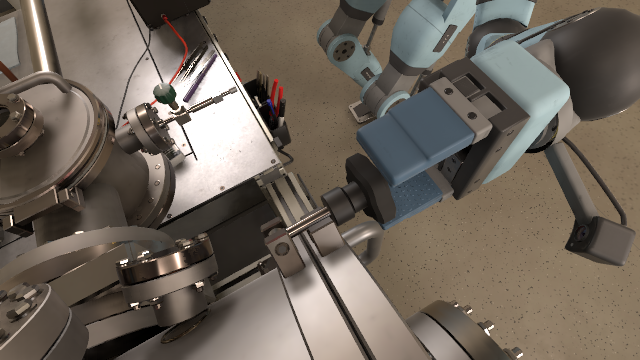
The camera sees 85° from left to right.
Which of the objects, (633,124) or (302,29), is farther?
(302,29)

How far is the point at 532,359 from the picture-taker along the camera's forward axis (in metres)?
1.270

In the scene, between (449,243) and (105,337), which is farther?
(449,243)

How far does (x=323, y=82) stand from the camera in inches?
76.24

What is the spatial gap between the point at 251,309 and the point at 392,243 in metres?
1.322

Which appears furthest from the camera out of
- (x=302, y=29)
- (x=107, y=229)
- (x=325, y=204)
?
(x=302, y=29)

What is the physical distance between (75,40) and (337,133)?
1.146 metres

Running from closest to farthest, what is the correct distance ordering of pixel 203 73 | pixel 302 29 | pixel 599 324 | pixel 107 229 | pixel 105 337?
pixel 105 337, pixel 107 229, pixel 203 73, pixel 599 324, pixel 302 29

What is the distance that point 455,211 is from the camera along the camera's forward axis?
1541 millimetres

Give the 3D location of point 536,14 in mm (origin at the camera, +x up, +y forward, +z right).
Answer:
(944, 2001, 1235)

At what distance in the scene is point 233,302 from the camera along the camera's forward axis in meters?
0.274

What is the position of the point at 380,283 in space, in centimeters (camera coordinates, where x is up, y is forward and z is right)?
(-42.5, 143.9, 24.8)

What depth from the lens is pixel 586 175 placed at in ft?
5.096

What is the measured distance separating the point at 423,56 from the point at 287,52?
1.223 metres

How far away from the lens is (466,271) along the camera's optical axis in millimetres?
1426

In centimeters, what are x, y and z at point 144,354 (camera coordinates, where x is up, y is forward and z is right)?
(-13.0, 26.1, -13.1)

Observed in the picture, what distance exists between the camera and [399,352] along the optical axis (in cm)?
15.4

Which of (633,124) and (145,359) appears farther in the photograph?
(633,124)

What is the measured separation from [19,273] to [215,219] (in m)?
0.547

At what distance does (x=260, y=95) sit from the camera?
0.888 m

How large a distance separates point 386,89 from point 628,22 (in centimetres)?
93.7

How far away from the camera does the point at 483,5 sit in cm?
57.1

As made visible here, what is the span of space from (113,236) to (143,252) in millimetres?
92
